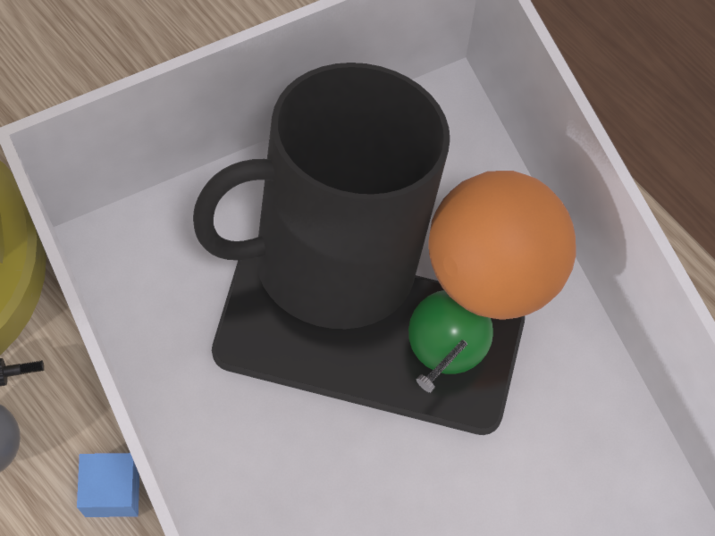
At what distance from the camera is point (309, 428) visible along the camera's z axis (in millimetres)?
759

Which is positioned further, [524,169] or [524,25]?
[524,169]

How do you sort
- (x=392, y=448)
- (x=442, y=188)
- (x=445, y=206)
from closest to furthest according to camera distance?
(x=445, y=206), (x=392, y=448), (x=442, y=188)

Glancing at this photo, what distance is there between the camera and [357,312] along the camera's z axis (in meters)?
0.742

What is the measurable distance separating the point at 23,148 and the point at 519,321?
10.57 inches

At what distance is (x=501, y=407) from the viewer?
756 millimetres

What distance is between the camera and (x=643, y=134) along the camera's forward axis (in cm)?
155.7

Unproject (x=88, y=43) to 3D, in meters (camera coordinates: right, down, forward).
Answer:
(-0.153, -0.128, 0.836)

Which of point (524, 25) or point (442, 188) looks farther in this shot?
point (442, 188)

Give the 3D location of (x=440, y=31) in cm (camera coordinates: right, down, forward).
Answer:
(4.4, -12.7, 79.0)

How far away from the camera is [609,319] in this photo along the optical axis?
2.564ft

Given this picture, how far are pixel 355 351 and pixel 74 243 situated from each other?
0.164 m

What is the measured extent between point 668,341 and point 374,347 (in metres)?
0.152

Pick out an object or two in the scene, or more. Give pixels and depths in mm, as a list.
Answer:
- mug [329,230]: 688 mm

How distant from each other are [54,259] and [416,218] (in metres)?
0.170

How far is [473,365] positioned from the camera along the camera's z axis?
739 millimetres

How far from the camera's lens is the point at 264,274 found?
0.755 metres

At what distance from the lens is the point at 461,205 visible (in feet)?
2.280
